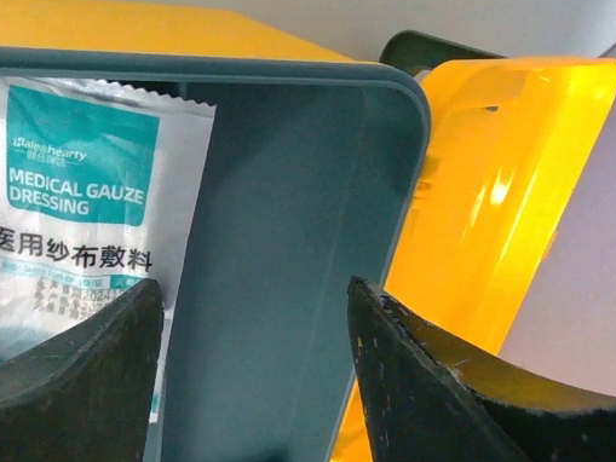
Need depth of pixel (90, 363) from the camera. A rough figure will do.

8 centimetres

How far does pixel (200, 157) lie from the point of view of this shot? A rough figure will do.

13 centimetres

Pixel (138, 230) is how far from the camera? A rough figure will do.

14 centimetres

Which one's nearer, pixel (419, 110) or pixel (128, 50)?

pixel (128, 50)

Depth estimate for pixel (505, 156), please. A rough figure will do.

28 centimetres

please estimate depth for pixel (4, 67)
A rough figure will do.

10 centimetres

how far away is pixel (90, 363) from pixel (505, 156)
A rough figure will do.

25 centimetres

